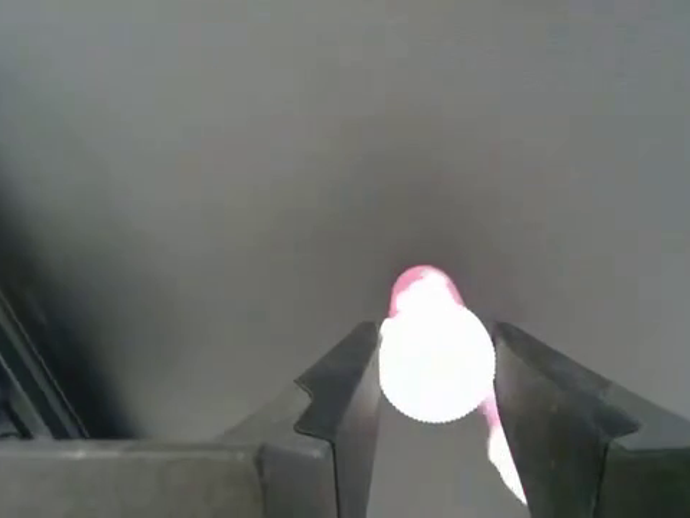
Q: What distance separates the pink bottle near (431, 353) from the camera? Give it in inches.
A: 4 in.
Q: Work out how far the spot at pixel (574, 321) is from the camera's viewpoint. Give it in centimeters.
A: 16 cm.
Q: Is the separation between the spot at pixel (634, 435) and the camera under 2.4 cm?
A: No.
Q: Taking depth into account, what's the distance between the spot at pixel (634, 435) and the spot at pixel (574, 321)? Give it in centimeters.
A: 12 cm.
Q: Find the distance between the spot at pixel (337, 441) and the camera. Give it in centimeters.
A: 6 cm.
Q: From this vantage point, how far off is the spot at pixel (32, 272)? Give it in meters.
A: 0.16 m.
